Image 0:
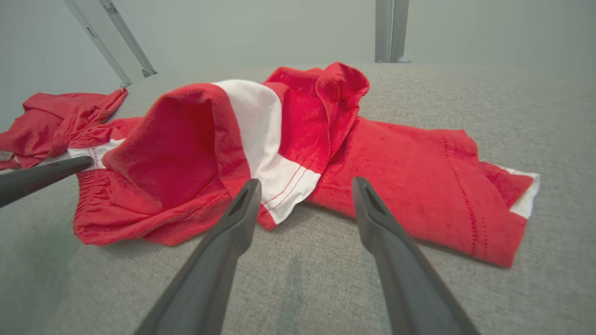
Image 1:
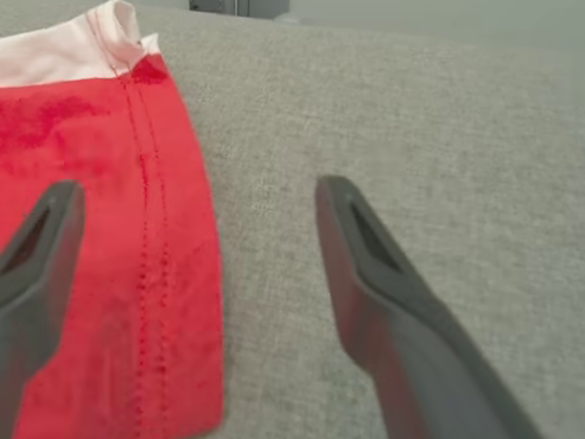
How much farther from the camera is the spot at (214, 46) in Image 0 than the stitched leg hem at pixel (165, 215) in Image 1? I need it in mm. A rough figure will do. 647
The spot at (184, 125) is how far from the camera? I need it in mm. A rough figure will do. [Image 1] 178
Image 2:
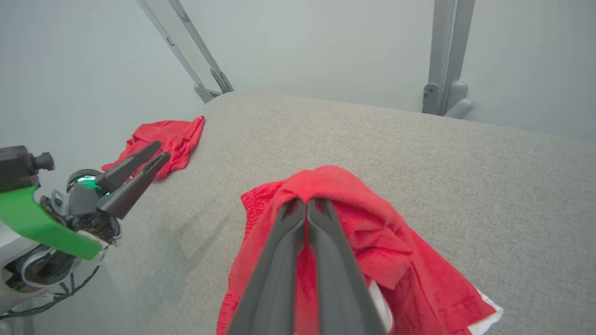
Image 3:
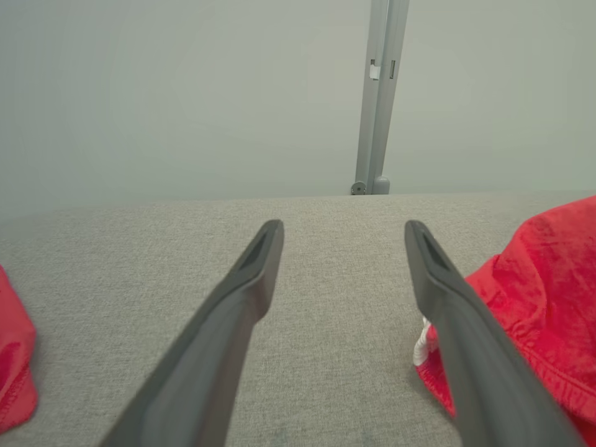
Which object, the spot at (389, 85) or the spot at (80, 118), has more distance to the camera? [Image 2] spot at (80, 118)
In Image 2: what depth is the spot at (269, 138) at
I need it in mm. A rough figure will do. 442
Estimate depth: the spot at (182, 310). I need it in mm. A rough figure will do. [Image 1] 138
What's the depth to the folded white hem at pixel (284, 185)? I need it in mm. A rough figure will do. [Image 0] 156
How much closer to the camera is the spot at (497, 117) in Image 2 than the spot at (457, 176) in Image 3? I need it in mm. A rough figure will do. 152
